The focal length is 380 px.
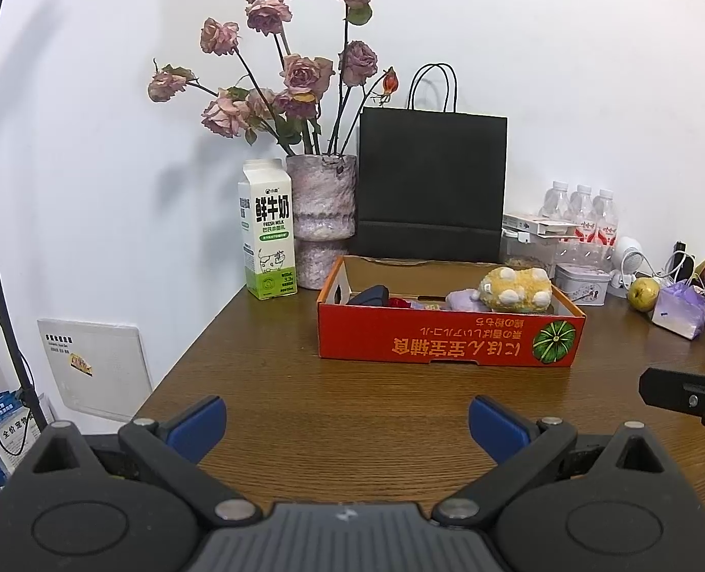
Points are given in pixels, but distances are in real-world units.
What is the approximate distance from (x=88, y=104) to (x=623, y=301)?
1.306m

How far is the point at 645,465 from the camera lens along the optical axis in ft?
0.220

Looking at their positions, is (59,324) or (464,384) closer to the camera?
(464,384)

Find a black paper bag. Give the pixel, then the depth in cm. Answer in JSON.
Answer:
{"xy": [431, 183], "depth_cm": 62.2}

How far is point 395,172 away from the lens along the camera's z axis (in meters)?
0.623

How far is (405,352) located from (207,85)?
0.665m

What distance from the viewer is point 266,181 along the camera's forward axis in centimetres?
58.7

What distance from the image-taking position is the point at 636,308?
1.992ft

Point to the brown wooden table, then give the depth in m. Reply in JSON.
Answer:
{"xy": [350, 403], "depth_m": 0.367}

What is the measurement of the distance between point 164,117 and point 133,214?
0.775 feet

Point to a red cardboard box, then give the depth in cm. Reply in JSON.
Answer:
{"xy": [446, 342], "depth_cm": 42.5}

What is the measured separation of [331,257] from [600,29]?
31.60 inches

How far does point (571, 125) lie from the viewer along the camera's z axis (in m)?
0.660

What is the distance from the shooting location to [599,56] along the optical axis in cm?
59.6

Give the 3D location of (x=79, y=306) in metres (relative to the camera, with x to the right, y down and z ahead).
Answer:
(-0.752, 0.048, 0.859)

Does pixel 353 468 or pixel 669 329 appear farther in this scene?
pixel 669 329

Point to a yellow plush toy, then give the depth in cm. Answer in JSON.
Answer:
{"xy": [515, 289], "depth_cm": 44.0}

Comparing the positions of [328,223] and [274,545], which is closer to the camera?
[274,545]

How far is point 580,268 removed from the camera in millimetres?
661

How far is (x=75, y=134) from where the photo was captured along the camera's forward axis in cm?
71.3

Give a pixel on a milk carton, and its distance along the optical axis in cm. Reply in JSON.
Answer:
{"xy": [268, 230], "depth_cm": 60.5}

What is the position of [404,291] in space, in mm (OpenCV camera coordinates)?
(88, 9, 646)
